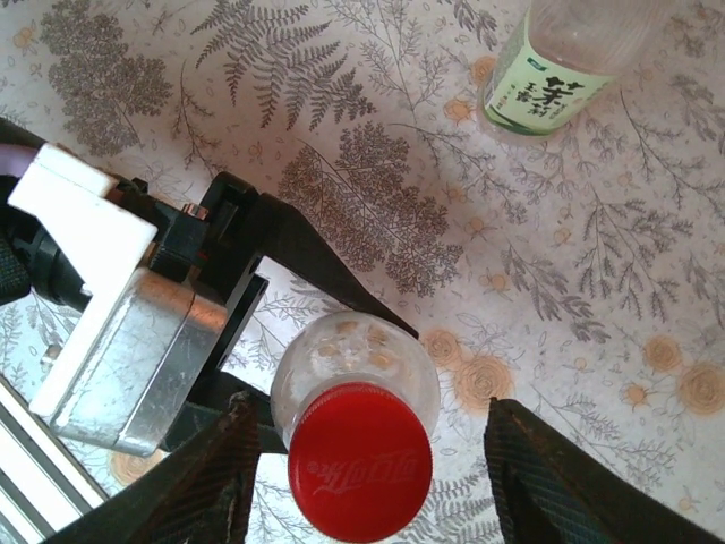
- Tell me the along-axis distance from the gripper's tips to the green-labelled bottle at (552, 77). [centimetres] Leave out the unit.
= 19.4
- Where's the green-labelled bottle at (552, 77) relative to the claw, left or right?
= right
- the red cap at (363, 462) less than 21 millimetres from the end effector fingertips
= yes
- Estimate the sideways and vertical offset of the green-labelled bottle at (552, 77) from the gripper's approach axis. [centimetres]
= 10.1 right, then 6.1 up
